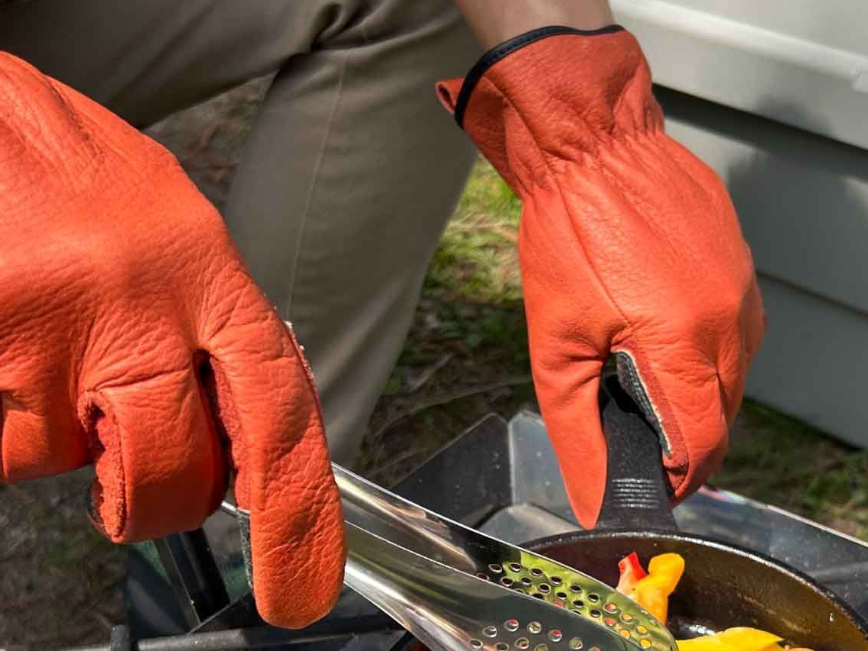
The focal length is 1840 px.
(1) Give the depth of the leather glove cuff seen at 554,98 relative to the camera.
Solution: around 74.9 cm
